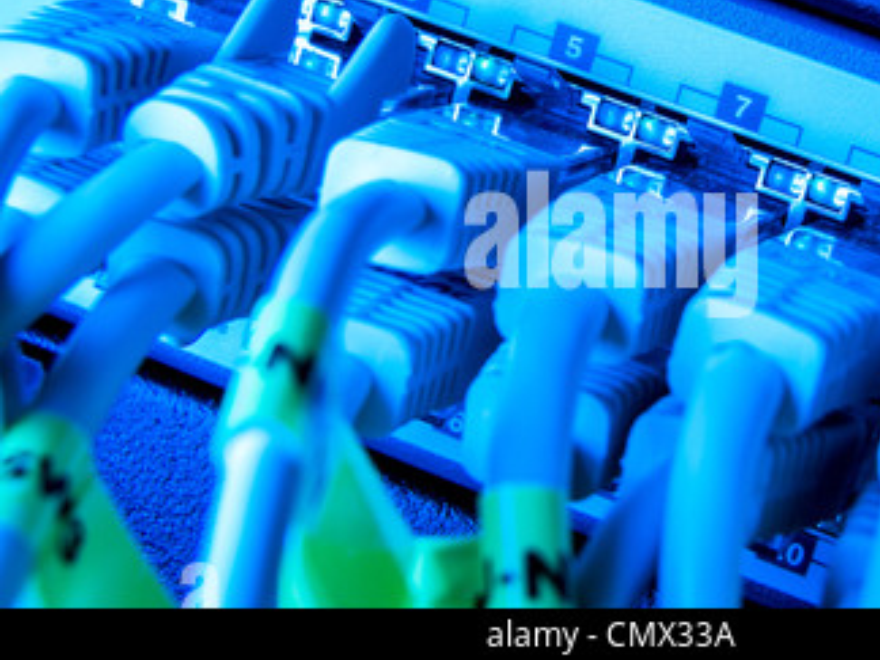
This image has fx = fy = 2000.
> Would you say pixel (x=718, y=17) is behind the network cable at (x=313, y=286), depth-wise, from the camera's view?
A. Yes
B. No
A
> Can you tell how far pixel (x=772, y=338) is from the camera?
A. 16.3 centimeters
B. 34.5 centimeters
A
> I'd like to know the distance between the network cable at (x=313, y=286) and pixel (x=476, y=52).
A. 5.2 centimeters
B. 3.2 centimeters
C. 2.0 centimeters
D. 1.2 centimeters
A
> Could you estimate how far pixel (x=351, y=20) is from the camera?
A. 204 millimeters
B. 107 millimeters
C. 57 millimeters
A
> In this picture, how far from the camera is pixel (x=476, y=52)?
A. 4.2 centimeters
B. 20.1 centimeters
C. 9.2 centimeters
B
